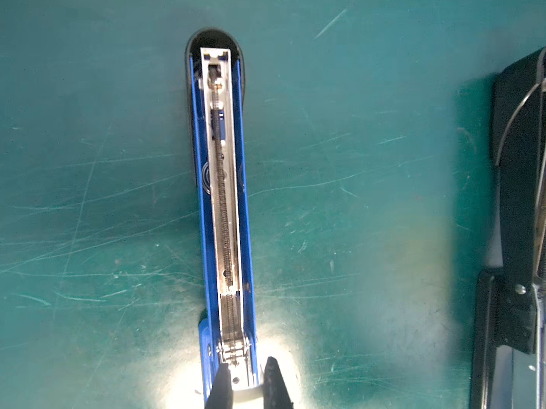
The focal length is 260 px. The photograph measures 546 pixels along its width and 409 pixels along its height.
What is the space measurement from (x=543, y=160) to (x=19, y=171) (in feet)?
0.985

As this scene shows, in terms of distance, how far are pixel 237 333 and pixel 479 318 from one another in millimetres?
186

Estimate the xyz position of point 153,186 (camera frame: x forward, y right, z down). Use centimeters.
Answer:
(13.6, -6.7, -0.9)

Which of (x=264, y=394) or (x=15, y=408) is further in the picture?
(x=15, y=408)

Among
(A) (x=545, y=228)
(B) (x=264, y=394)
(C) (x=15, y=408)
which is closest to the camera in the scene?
(B) (x=264, y=394)

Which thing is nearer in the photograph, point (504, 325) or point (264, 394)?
point (264, 394)

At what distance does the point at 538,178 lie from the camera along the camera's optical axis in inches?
7.24

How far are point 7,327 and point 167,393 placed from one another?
0.092 meters

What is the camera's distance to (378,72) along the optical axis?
17.7 centimetres

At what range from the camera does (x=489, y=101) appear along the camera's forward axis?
0.205 metres

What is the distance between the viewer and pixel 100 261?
0.128 metres

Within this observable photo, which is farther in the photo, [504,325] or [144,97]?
[504,325]

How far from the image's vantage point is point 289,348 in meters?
0.164

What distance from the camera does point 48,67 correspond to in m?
0.120

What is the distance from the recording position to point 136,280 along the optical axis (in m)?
0.134

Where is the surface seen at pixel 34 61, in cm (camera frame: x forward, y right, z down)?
(11.8, -11.8, -6.6)

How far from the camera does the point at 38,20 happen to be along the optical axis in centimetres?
11.9

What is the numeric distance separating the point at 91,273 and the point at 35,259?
28 mm

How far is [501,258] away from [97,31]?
283mm

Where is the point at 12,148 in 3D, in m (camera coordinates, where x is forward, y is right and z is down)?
(0.116, -0.129, -0.026)

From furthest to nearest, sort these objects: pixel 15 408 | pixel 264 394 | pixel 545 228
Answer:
pixel 545 228 > pixel 15 408 > pixel 264 394

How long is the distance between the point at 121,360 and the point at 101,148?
4.35 inches

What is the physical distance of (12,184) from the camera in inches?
4.55
